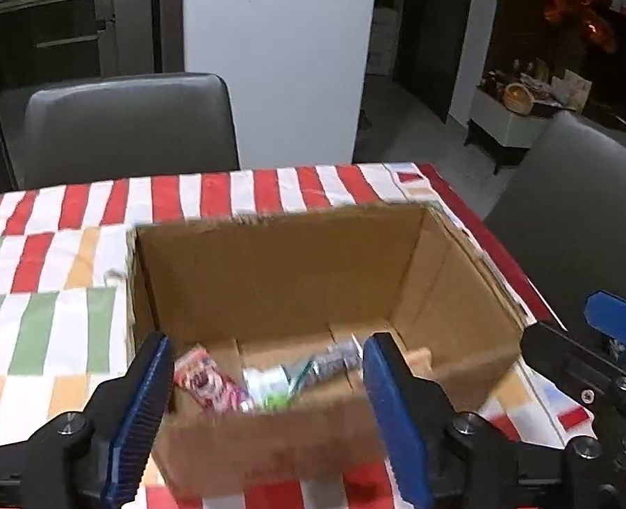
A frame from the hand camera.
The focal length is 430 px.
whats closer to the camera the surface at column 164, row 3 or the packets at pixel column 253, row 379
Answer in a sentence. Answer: From the camera's viewpoint, the closer of the surface at column 164, row 3 and the packets at pixel column 253, row 379 is the packets at pixel column 253, row 379.
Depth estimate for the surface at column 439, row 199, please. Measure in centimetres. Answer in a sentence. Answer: Measured from the camera, the surface at column 439, row 199 is 62.6 centimetres away.
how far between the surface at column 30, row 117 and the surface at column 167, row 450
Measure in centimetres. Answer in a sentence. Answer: In the real scene, the surface at column 30, row 117 and the surface at column 167, row 450 are separated by 65.5 centimetres, point to point.
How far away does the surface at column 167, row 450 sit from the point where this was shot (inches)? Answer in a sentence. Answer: The distance from the camera to the surface at column 167, row 450 is 7.6 inches.
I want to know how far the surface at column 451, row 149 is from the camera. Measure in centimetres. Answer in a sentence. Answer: From the viewpoint of this photo, the surface at column 451, row 149 is 247.3 centimetres away.
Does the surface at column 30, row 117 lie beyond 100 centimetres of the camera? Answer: no
